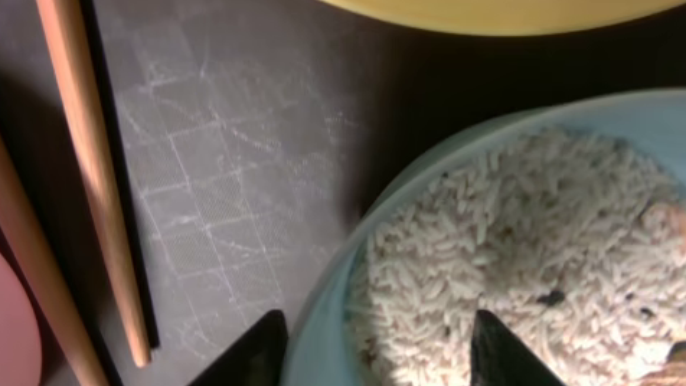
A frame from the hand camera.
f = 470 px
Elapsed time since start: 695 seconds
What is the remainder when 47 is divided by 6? The remainder is 5.
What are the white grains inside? A pale blue bowl
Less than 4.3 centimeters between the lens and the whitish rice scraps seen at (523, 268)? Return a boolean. False
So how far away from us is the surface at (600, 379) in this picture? Approximately 11.2 centimeters
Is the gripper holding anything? Nothing that can be seen
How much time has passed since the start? 695 seconds have passed since the start.
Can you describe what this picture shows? A pale blue bowl of rice-like white grains sits on a dark, scratched surface, with two wooden sticks and parts of a yellow and a pink object nearby.
